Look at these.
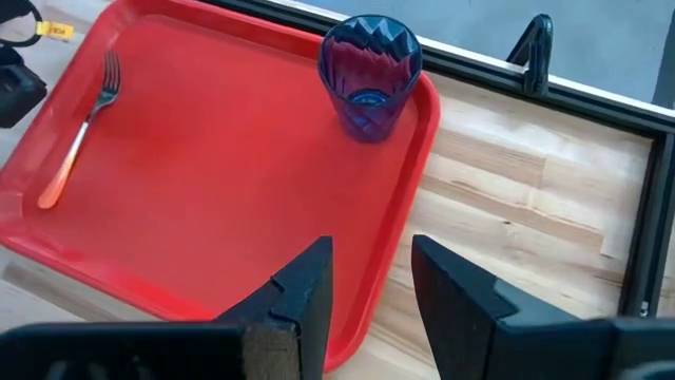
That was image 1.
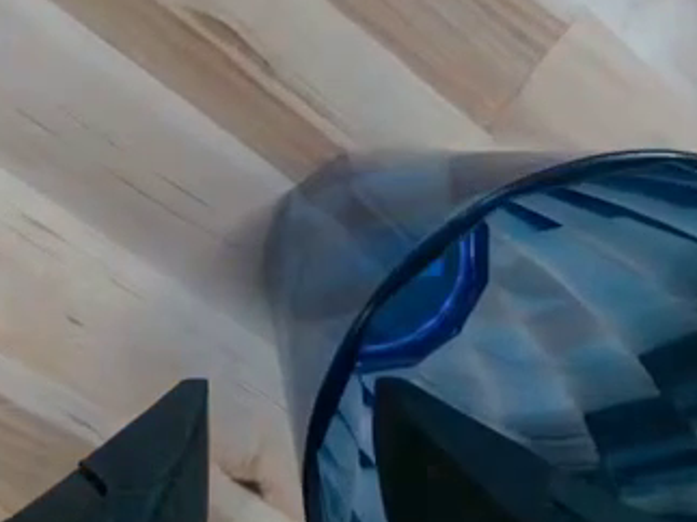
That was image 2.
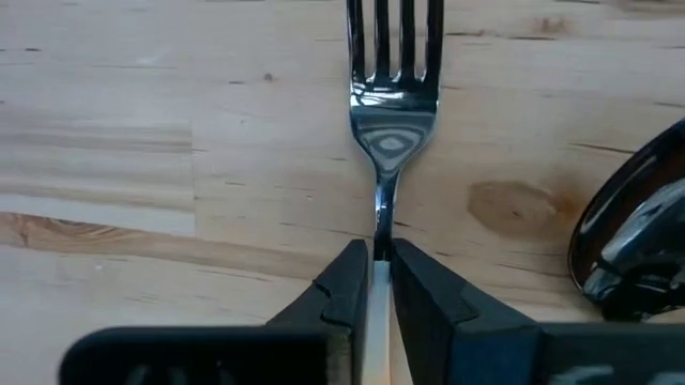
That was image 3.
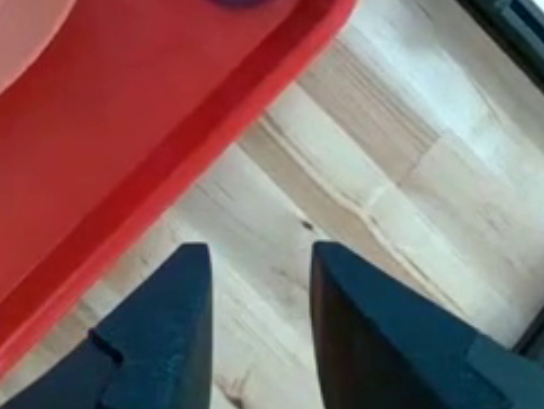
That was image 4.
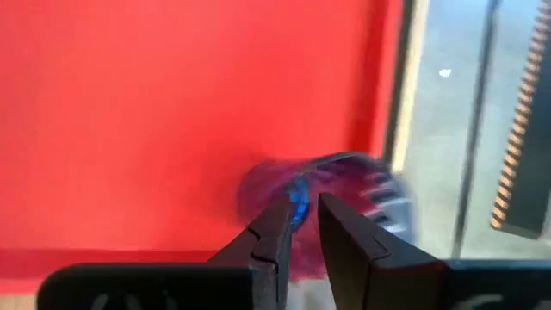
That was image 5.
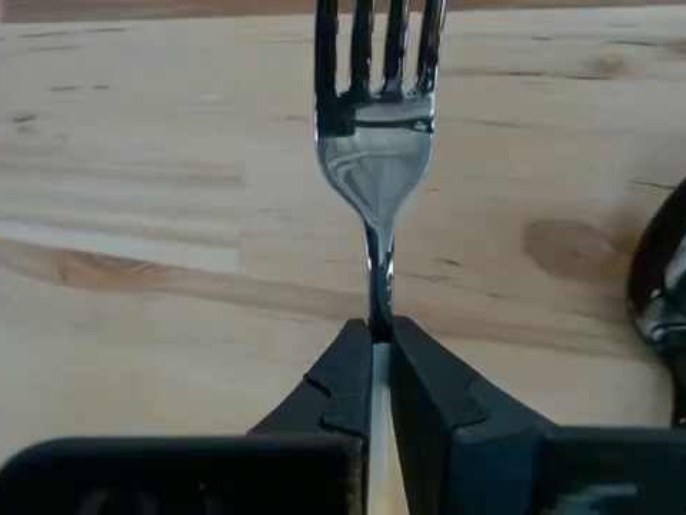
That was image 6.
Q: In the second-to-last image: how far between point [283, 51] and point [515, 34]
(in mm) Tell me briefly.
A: Approximately 323 mm.
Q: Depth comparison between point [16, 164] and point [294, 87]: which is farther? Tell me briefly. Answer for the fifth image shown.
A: Probably point [294, 87].
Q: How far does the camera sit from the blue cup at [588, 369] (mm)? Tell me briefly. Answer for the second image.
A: It's 201 mm away.
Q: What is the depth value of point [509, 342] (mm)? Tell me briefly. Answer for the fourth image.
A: Roughly 395 mm from the viewpoint.
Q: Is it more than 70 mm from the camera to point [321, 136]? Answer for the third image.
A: yes
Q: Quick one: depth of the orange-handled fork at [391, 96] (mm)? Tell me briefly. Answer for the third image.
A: I'd estimate 97 mm.
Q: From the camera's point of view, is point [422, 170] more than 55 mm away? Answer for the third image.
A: yes
